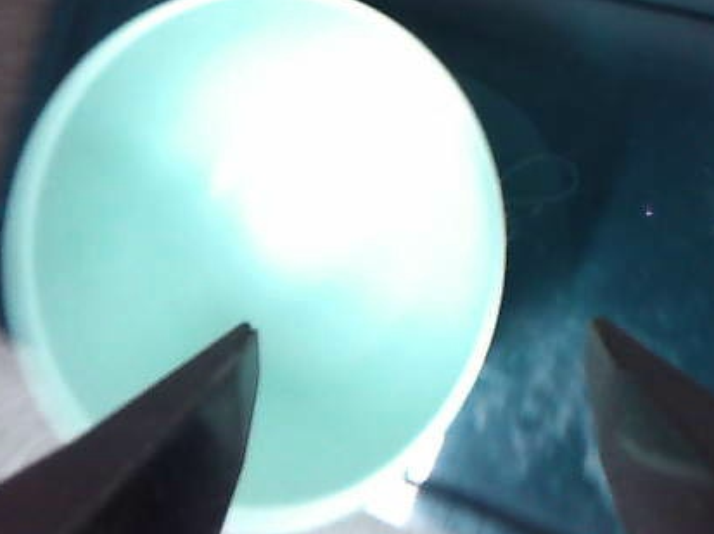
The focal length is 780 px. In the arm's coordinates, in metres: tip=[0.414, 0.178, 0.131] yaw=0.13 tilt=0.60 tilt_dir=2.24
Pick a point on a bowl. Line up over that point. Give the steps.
Bowl: pixel (260, 249)
Spot straight below the gripper: (486, 327)
Error right in the image: about -0.081 m
Error up in the image: about 0.017 m
Image right, in the arm's axes = (cos(yaw), sin(yaw)) = (cos(0.13), sin(0.13)) = (0.992, 0.130)
Image up, in the arm's axes = (-sin(yaw), cos(yaw)) = (-0.130, 0.992)
Move = error right * image right + error up * image up = -0.081 * (0.992, 0.130) + 0.017 * (-0.130, 0.992) = (-0.083, 0.006) m
Goal = tip + move = (0.414, 0.178) + (-0.083, 0.006) = (0.331, 0.184) m
Length of the move = sqrt((-0.083)^2 + 0.006^2) = 0.083 m
Already lined up (within 0.02 m)? 0.083 >= 0.02, so no
